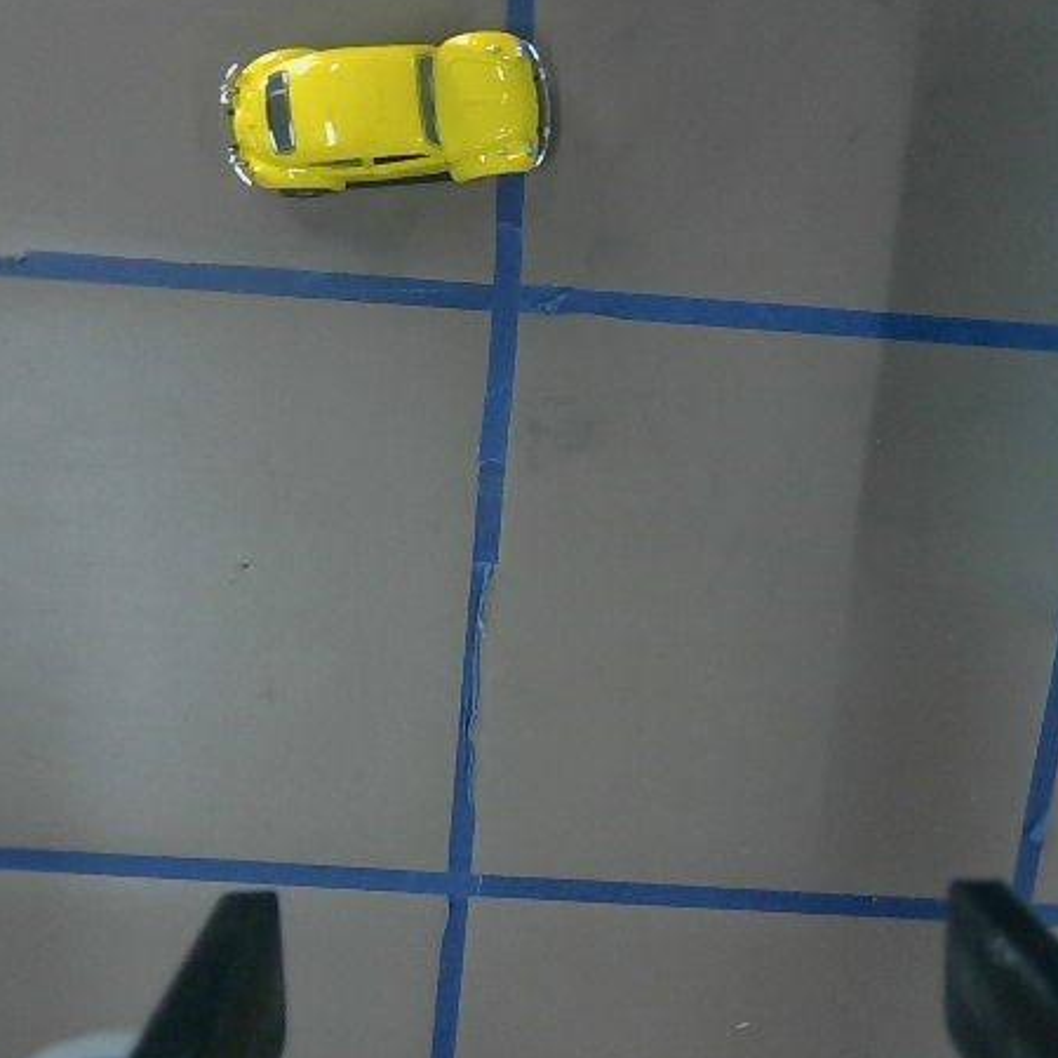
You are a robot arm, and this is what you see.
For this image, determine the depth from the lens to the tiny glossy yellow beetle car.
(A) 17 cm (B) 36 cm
(B) 36 cm

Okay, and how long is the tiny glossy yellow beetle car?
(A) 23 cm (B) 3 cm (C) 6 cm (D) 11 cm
(D) 11 cm

